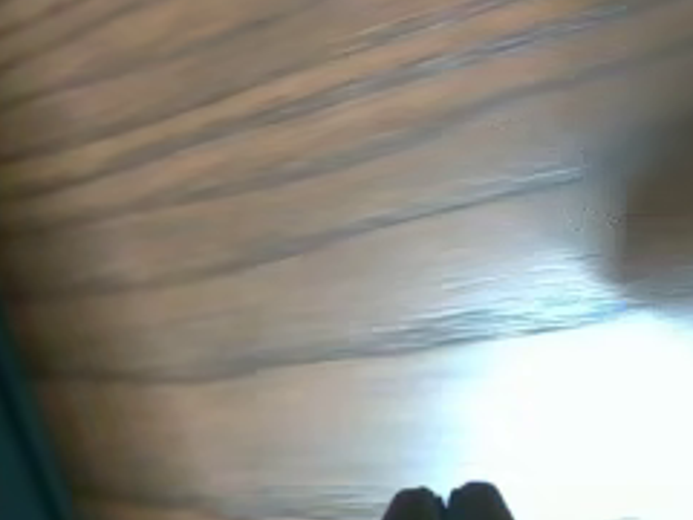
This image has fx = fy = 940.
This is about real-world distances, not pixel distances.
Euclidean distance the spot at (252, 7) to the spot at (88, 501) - 104 mm.
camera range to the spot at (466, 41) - 111 mm.
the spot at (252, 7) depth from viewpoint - 126 mm.
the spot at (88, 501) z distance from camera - 183 mm.
